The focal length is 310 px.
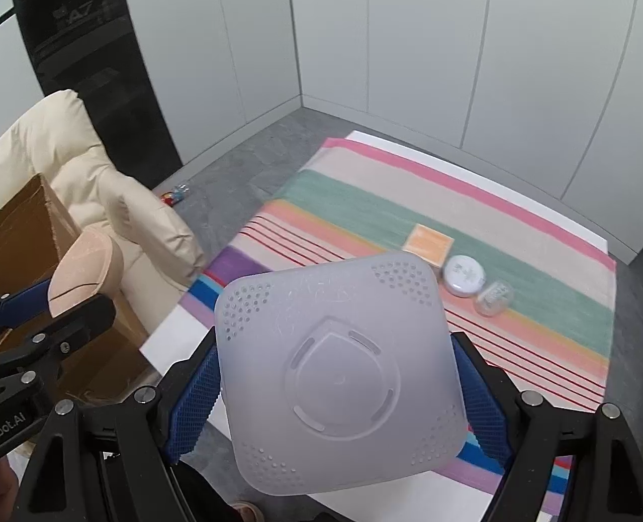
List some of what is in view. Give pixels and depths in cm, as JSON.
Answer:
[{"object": "frosted plastic lid", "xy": [339, 385], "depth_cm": 9.5}, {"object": "striped bench", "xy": [510, 213], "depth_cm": 43.3}]

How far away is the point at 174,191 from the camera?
117.0 cm

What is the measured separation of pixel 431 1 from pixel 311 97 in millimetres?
861

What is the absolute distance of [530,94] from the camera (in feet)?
2.465

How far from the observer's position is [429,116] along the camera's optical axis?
1.120 metres

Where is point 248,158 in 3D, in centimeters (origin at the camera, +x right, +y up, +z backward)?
(-33.3, 46.2, -132.0)

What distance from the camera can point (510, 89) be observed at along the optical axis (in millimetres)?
795

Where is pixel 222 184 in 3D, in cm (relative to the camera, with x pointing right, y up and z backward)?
(-41.9, 31.8, -123.2)

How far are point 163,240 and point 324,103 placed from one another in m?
1.339

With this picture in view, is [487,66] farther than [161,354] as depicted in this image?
Yes

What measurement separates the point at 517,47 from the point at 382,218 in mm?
850

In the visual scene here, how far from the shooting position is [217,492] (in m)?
0.592

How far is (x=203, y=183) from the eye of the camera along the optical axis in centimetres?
125.1

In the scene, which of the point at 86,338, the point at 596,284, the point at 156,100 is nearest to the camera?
the point at 86,338

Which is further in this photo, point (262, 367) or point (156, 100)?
point (156, 100)

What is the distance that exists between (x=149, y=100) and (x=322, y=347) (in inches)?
47.79

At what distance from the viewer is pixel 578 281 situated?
0.348 metres

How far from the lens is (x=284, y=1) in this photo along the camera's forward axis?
1048 millimetres
